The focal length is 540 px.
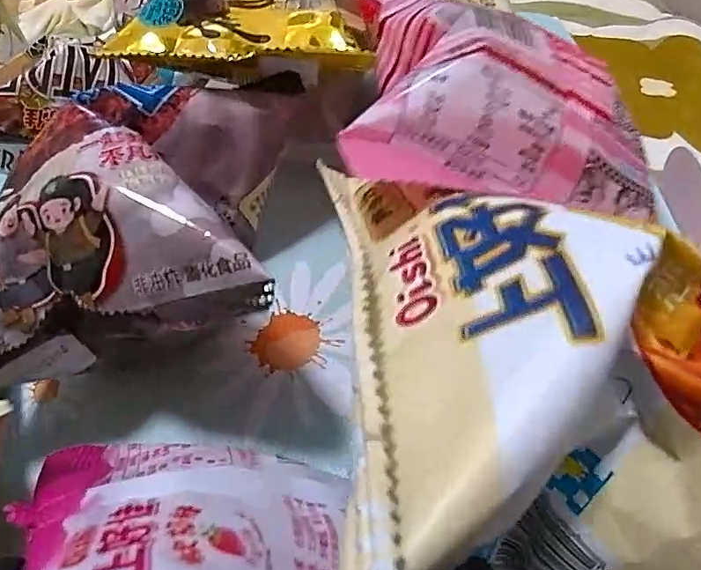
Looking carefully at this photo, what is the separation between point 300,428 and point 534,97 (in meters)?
0.11

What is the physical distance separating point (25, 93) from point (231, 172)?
0.12 meters

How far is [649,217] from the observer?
14.8cm

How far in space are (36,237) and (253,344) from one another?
7.7cm

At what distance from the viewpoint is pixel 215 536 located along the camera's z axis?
0.07 metres

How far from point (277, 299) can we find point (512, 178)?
0.09 metres

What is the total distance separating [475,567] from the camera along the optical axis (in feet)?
0.32

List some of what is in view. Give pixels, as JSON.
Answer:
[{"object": "cream Oishi bag", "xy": [487, 349]}]

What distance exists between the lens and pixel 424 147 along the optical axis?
0.12 meters

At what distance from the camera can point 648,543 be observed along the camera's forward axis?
3.00 inches

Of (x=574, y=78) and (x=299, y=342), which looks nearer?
(x=574, y=78)

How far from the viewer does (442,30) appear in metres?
0.14

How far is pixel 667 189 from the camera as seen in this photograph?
18.0 cm

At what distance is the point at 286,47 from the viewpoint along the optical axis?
165 millimetres

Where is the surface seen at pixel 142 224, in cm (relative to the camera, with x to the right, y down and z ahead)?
(-4.8, -1.6, 12.2)

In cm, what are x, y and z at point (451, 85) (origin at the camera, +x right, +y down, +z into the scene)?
(2.6, -4.9, 12.4)

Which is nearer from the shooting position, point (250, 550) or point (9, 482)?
point (250, 550)

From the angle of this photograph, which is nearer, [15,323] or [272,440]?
[15,323]
